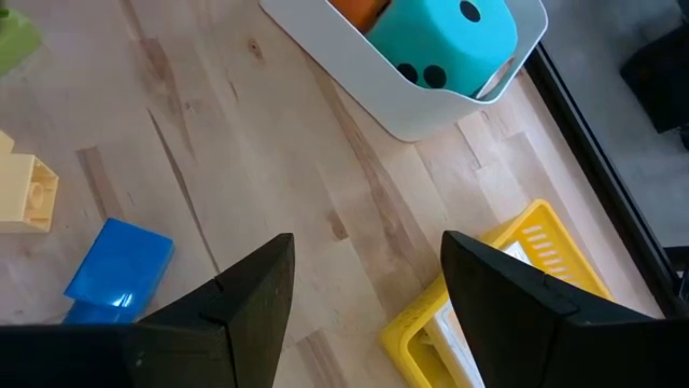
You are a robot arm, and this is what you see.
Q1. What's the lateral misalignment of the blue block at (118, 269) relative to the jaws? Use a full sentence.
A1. The lateral offset of the blue block at (118, 269) from the gripper fingertips is 11.5cm to the left.

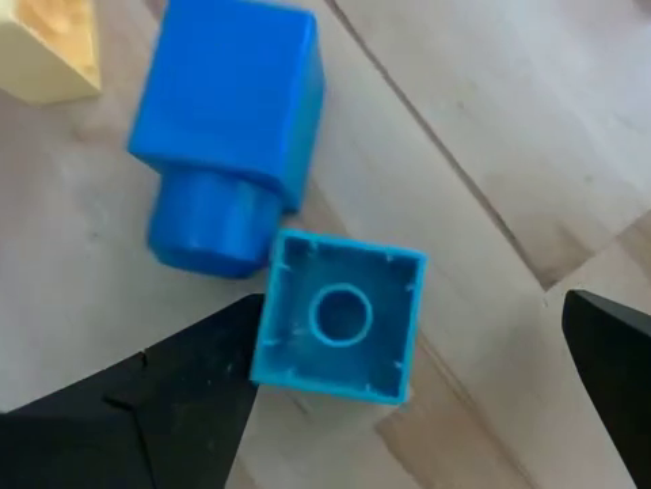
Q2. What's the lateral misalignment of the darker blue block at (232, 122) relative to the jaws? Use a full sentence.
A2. The lateral offset of the darker blue block at (232, 122) from the gripper fingertips is 4.2cm to the left.

